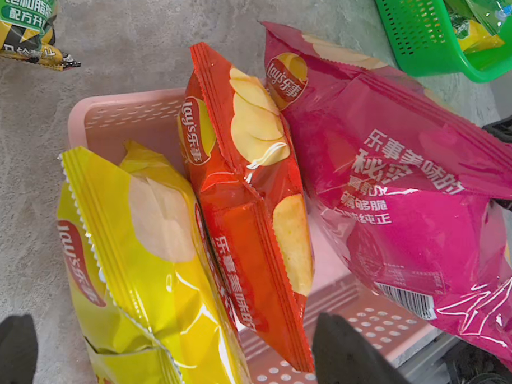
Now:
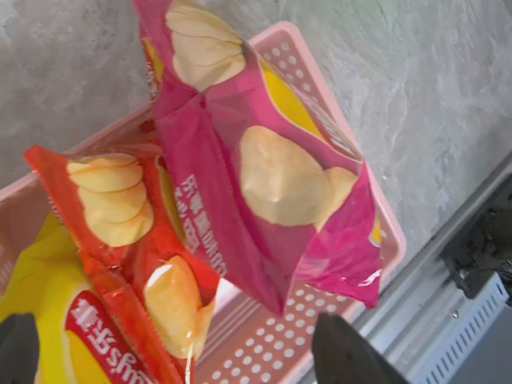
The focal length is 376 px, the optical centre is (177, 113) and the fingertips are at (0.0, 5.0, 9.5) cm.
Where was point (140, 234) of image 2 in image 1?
[278, 159]
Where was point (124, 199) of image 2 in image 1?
[272, 120]
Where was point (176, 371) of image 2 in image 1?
[295, 303]
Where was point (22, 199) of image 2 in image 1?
[121, 121]
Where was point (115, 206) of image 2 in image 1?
[263, 123]
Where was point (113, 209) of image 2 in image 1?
[261, 125]
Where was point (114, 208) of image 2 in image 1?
[262, 124]
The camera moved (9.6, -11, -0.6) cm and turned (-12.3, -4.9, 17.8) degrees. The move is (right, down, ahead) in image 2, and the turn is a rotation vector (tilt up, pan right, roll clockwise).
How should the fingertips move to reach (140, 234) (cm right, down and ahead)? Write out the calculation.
In image 1: (278, 159)
Lens distortion: small
With the camera's turn undone = (278, 159) rotated by (12.3, 4.9, -17.8) degrees = (311, 40)
Disparity in y = 40 − 234 = -194 px
Pixels from centre = 40 − 113 = -73 px
Depth = (focal length × move down − pixels from centre × move ahead) / disparity = (376 × (-11) − (-73) × (-0.6)) / (-194) = (-4136 − 43.8) / (-194) = -4179.8 / (-194) = 21.5 cm
Right of the camera ≈ -2.1 cm
Down from the camera ≈ 6.4 cm
From the fingertips = (right, down, depth) − fingertips = (-2.1, 6.4, 21.5) − (0.0, 5.0, 9.5) = (-2.1, 1.4, 12.0) cm
Between the fingers? no
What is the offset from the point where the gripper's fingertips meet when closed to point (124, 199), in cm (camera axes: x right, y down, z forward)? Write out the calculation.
In image 1: (272, 120)
Lens distortion: small
With the camera's turn undone = (272, 120) rotated by (12.3, 4.9, -17.8) degrees = (294, 2)
Disparity in y = 2 − 199 = -197 px
Pixels from centre = 2 − 113 = -111 px
Depth = (focal length × move down − pixels from centre × move ahead) / disparity = (376 × (-11) − (-111) × (-0.6)) / (-197) = (-4136 − 66.6) / (-197) = -4202.6 / (-197) = 21.3 cm
Right of the camera ≈ -3.0 cm
Down from the camera ≈ 4.5 cm
From the fingertips = (right, down, depth) − fingertips = (-3.0, 4.5, 21.3) − (0.0, 5.0, 9.5) = (-3.0, -0.5, 11.8) cm
Between the fingers? no
